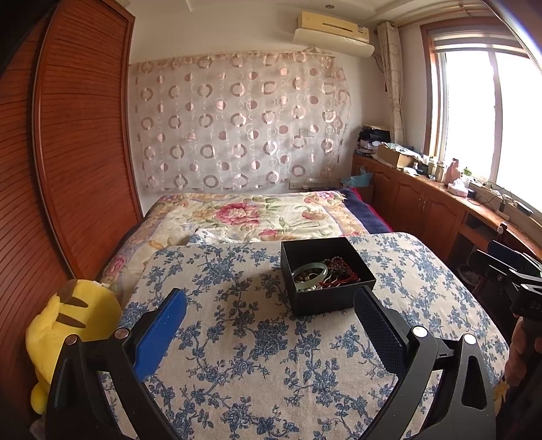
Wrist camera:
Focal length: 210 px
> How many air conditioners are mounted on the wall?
There is one air conditioner on the wall.
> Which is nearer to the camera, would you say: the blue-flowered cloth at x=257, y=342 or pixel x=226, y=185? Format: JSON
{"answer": "blue-flowered cloth at x=257, y=342"}
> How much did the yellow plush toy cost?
The photo can't show what the yellow plush toy cost, so I can't tell.
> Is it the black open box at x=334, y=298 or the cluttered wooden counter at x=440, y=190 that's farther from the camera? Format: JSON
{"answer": "cluttered wooden counter"}
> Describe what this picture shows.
A black open box holding bangles and dark red beads sits on a blue-flowered cloth in front of the gripper's jaws, in a bedroom with a floral-covered bed, a patterned curtain, reddish wooden cabinets and a bright window.
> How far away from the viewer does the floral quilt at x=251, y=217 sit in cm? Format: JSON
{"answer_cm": 123}
